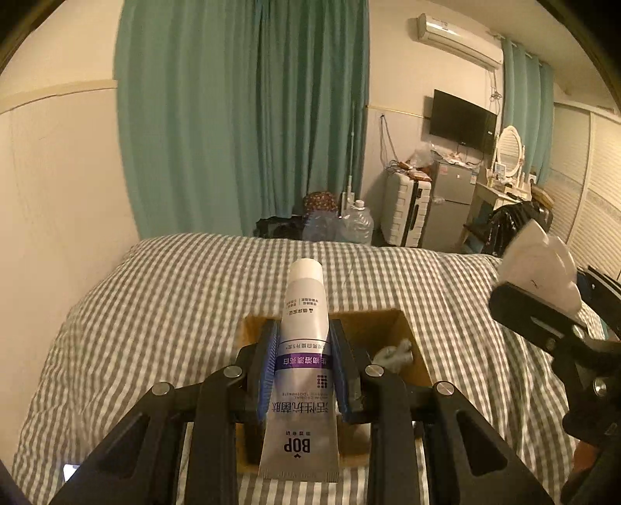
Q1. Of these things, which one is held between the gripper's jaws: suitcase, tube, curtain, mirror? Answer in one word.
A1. Tube

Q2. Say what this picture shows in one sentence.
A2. A black gripper holds a white tube with a purple band above an open box on a checked bedspread.

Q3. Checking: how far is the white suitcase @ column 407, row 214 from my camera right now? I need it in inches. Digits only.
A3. 64.8

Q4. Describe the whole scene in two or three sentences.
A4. In a bedroom, a black gripper holds up a white tube over a brown box resting on a bed with a checked cover. Behind the bed are green curtains, large plastic bottles, a white suitcase and a small grey fridge. A dark screen and an air conditioner are mounted on the far wall, with an oval mirror to the right.

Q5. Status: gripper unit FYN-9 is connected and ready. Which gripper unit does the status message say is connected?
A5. The connected gripper unit is FYN-9.

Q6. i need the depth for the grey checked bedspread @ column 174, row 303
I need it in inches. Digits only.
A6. 15.4

